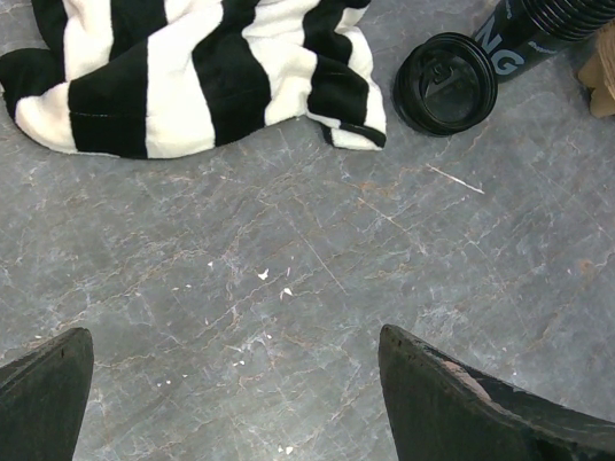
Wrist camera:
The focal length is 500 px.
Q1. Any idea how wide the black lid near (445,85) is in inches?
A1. 4 inches

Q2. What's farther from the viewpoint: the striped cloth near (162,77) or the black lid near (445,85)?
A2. the black lid

